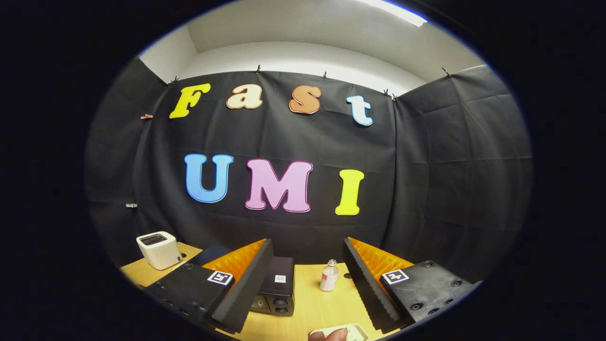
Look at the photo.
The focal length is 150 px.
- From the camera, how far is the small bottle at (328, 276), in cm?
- 43.6 centimeters
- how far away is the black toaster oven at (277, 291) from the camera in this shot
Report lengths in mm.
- 286 millimeters
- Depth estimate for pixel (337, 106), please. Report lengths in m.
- 0.916 meters
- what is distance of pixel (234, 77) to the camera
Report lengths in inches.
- 31.8 inches
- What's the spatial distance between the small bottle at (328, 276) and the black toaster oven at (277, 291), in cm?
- 22.4 centimeters
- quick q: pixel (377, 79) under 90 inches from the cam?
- yes
